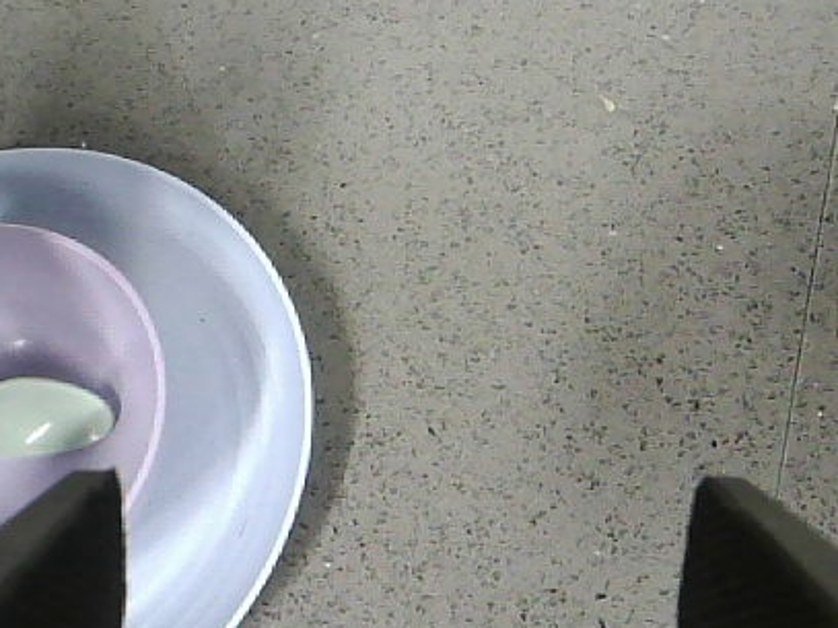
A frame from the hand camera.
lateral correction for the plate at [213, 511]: left
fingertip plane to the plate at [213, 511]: 20.8 centimeters
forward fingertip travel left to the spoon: 22.1 centimeters
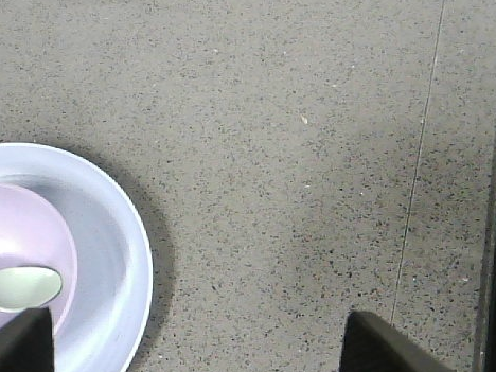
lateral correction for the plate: left
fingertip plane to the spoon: 21.9 centimeters
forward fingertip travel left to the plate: 20.6 centimeters
